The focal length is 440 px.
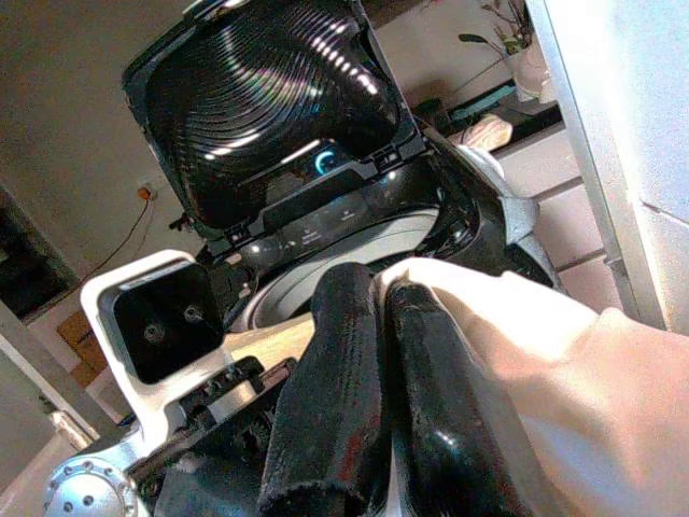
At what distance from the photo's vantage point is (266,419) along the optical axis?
161 millimetres

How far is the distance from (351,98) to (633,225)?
52.1 cm

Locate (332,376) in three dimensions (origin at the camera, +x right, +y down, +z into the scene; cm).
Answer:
(-0.1, 1.8, 6.3)

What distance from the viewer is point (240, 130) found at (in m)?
0.789

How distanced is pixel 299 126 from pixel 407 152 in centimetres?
19.7

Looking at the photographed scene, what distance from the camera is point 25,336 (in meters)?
0.570

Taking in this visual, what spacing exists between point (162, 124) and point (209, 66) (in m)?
0.148

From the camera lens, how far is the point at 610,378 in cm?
8.9

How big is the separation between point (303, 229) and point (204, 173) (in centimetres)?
21.4

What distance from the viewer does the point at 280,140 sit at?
0.786 m

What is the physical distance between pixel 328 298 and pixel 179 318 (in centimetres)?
11.6

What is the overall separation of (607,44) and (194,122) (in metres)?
0.690

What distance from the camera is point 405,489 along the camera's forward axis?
0.061 meters

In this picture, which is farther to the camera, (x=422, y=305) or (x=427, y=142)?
(x=427, y=142)

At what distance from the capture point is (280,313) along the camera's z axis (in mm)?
901

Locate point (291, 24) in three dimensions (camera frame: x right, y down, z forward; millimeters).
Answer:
(-85, -382, 733)

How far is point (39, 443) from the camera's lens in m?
0.547

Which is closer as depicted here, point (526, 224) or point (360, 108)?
point (526, 224)

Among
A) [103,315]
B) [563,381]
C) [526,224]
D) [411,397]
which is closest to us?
[411,397]

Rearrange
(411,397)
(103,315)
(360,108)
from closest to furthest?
(411,397) → (103,315) → (360,108)

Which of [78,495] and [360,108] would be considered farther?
[360,108]

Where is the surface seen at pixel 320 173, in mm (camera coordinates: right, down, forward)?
(-40, -143, 804)

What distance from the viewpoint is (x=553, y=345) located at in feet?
0.316
